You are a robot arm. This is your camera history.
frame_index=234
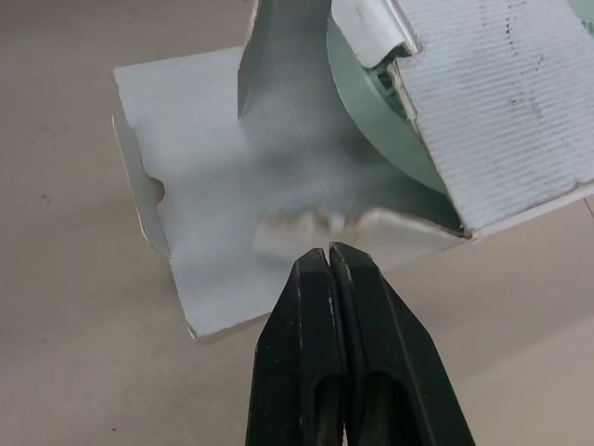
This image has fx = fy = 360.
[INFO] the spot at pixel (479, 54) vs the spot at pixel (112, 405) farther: The spot at pixel (112, 405)
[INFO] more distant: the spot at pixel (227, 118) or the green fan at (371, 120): The spot at pixel (227, 118)
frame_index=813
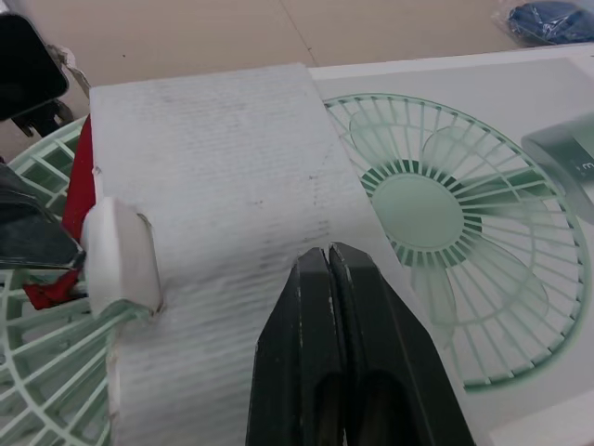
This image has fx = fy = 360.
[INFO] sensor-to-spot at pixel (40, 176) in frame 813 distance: 4.7 in
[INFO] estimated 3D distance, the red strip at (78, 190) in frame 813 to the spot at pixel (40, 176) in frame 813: 0.8 in
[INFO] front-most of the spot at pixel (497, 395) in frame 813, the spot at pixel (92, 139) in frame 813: The spot at pixel (497, 395) in frame 813
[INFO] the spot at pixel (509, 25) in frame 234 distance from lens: 5.1 in
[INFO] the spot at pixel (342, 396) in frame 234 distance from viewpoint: 2.4 in
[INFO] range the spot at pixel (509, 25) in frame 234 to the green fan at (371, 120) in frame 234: 2.3 in
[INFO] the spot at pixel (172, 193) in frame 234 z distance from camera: 7.0 in
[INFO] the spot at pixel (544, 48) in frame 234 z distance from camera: 5.1 in
